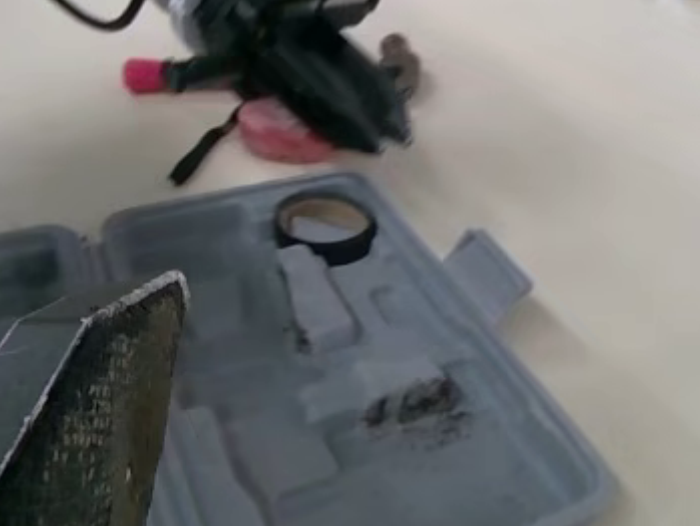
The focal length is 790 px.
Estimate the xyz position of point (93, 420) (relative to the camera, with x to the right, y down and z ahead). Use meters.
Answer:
(-0.023, 0.014, 0.073)

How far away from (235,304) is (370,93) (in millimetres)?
111

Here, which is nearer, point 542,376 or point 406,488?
point 406,488

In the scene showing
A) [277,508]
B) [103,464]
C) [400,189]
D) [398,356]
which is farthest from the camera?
[400,189]

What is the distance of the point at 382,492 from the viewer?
0.237 meters

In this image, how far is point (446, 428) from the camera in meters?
0.256

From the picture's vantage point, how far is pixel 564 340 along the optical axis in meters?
0.306

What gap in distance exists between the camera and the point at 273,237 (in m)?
0.337

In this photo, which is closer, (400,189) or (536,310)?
(536,310)

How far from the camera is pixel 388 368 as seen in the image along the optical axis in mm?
274

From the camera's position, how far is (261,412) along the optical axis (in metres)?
0.260

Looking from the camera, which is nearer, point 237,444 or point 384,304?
point 237,444

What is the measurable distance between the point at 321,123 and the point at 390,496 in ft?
0.561

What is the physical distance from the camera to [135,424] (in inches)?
3.31

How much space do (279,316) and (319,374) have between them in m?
0.034

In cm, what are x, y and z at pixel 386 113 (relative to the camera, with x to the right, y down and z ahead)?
(1.5, -6.5, 34.0)

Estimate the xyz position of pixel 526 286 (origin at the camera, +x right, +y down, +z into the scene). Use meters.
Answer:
(0.065, 0.008, 0.288)

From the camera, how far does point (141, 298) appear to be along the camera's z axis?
86 mm

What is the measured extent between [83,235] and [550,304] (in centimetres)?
20.3

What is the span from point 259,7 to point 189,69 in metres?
0.056

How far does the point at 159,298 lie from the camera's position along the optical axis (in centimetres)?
9.0

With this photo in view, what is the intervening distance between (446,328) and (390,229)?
0.202ft

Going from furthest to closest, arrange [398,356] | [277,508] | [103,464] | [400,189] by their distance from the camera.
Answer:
[400,189]
[398,356]
[277,508]
[103,464]
